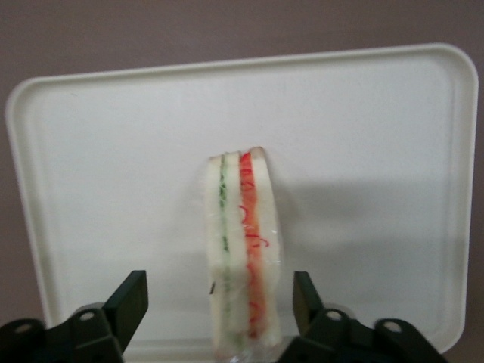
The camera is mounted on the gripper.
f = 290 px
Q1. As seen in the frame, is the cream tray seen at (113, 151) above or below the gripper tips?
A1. above

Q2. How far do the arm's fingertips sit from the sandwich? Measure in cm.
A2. 2.6

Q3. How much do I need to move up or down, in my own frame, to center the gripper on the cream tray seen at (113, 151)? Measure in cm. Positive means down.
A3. -6.6

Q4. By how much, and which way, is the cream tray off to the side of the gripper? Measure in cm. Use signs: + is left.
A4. +9.8

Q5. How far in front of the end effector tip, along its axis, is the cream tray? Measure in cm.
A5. 9.9

